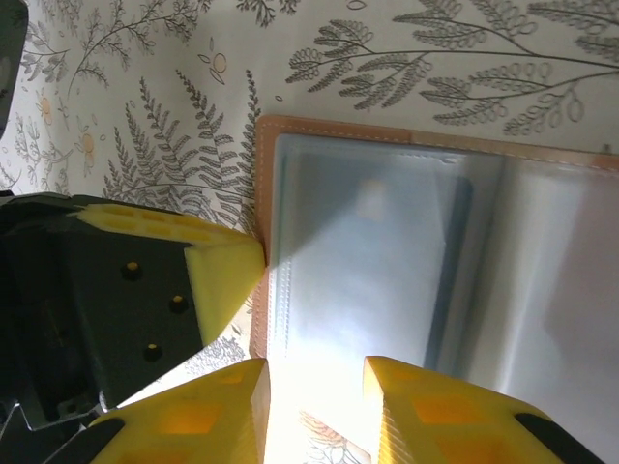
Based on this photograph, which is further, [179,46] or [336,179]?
[179,46]

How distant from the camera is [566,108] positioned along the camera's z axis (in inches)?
3.41

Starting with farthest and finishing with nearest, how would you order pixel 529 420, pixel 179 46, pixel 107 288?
pixel 179 46, pixel 107 288, pixel 529 420

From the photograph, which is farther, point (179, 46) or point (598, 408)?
point (179, 46)

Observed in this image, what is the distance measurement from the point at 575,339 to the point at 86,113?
253 mm

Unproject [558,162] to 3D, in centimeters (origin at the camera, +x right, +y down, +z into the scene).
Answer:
(5.9, -1.6, 8.9)

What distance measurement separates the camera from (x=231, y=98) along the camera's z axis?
0.486ft

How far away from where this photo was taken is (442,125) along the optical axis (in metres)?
0.104

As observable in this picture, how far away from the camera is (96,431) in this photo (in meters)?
0.060

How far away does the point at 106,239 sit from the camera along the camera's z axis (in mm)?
102

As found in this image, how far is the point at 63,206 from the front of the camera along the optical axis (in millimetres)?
119

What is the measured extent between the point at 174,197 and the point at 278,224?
7.4 centimetres

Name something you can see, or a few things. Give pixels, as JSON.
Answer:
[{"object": "clear pockets", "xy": [387, 242]}]

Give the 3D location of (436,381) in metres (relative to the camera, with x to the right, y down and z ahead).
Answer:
(0.025, 0.030, 0.075)

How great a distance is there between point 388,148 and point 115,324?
9.3cm

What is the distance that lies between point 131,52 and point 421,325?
0.592 ft

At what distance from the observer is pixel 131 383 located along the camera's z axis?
0.117 meters

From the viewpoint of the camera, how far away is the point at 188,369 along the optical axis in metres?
0.211
